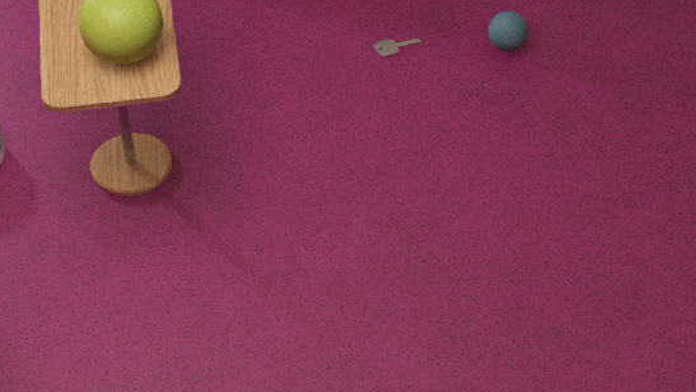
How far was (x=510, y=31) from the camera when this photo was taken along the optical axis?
1.403 m

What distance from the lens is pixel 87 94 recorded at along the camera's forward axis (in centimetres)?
109.0

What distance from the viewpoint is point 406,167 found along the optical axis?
131.9 centimetres

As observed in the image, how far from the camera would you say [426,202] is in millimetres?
1289

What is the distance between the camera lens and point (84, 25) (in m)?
1.078

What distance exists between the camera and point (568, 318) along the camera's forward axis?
1.199 meters

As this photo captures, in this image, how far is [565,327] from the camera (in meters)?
1.193

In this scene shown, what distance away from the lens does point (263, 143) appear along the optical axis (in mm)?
1340
